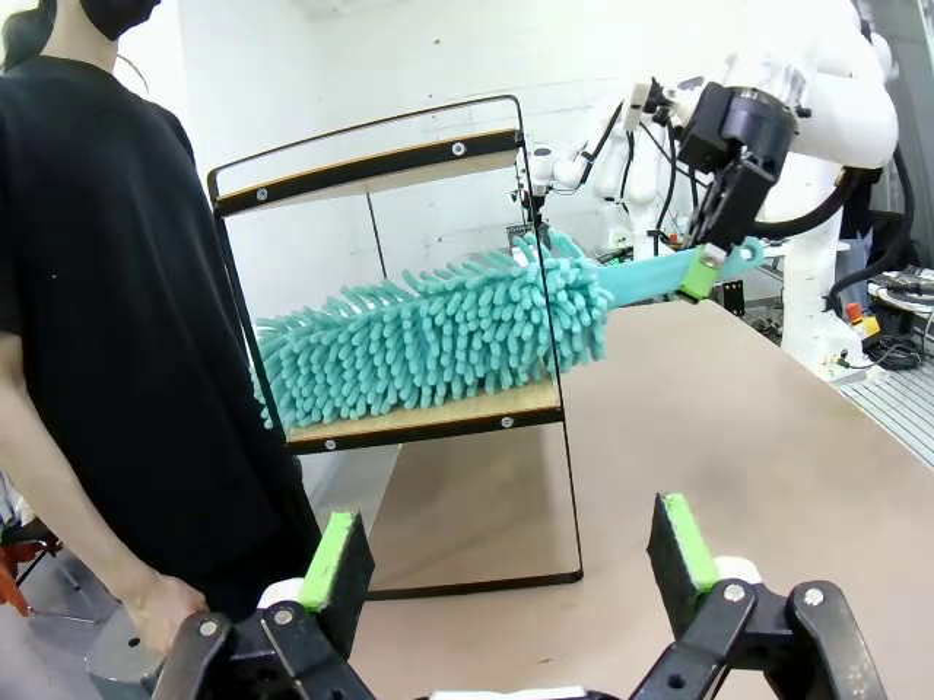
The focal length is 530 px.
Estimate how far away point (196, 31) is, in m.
1.645
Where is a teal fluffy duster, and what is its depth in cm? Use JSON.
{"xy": [461, 334], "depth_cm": 37.2}
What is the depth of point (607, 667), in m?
0.309
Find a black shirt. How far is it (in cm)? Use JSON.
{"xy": [118, 305], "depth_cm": 42.5}
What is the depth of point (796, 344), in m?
0.903
